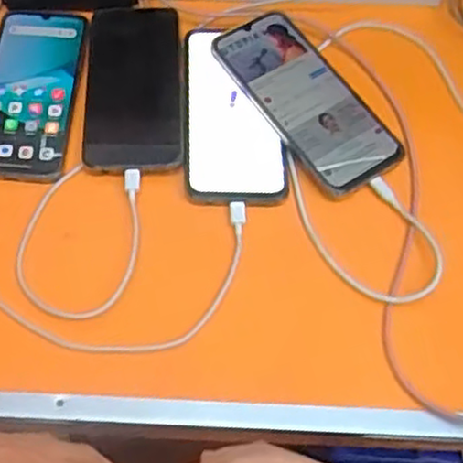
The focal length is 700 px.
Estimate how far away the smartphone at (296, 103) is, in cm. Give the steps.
Edge pixels: (238, 26), (373, 178)
Physical span across the line of sight ≈ 16.6 cm
Span in the image = √((373 - 238)² + (178 - 26)²) = 203 px
Distance from the camera = focal length · physical span / span in the image = 700 · 16.6 / 203 = 57.2 cm
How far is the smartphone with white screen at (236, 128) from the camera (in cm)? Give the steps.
Edge pixels: (216, 31), (215, 203)
Physical span across the line of sight ≈ 14.0 cm
Span in the image = √((216 - 215)² + (203 - 31)²) = 172 px
Distance from the camera = focal length · physical span / span in the image = 700 · 14.0 / 172 = 57.0 cm
